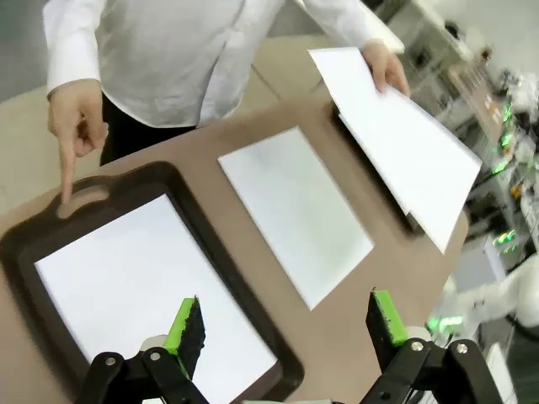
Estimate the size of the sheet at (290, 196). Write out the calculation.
Real span ≈ 29.7 cm
Opposite edges: (257, 142), (342, 278)
Apparent span = √((342 - 257)² + (278 - 142)²) = 160 px
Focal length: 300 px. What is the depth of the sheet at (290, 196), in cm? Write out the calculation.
Depth = focal length × real span / apparent span = 300 × 29.7 / 160 = 55.7 cm
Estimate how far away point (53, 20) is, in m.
0.27
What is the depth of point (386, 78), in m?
0.46
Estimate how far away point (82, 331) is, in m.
0.31
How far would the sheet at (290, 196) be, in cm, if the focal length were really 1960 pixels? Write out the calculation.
Depth = focal length × real span / apparent span = 1960 × 29.7 / 160 = 363.8 cm
